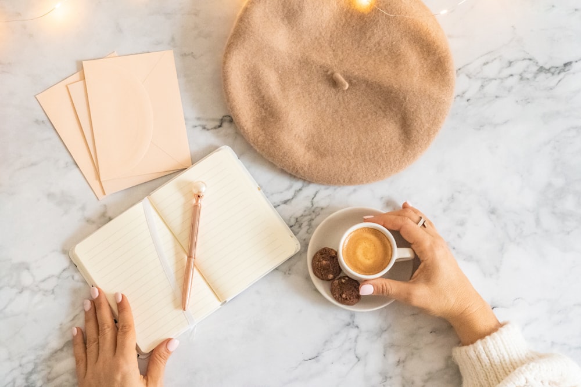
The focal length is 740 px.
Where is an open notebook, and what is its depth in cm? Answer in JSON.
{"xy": [165, 243], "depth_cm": 79.5}
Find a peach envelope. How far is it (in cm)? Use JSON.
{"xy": [136, 115], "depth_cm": 81.1}
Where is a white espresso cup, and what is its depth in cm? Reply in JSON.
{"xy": [369, 251], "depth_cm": 75.7}
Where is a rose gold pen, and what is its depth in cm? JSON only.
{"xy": [192, 242], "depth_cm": 78.3}
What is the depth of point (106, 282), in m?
0.788
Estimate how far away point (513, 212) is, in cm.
83.1
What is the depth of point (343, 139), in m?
0.804
